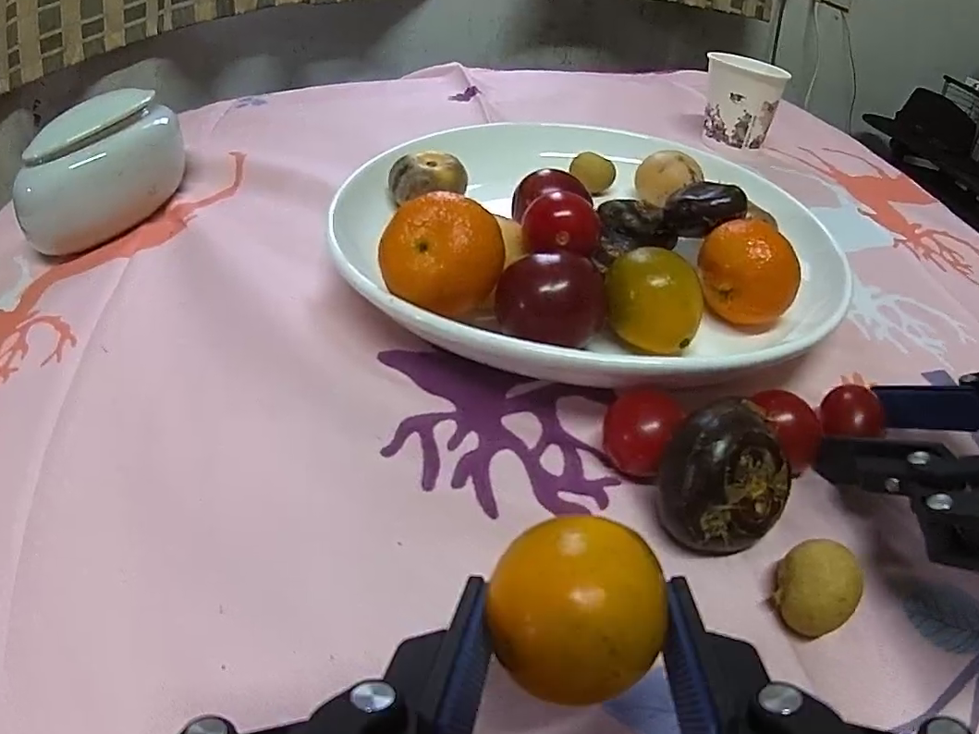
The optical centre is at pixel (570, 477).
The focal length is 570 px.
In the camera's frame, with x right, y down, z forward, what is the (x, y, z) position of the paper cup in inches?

(5.5, -11.0, 15.1)

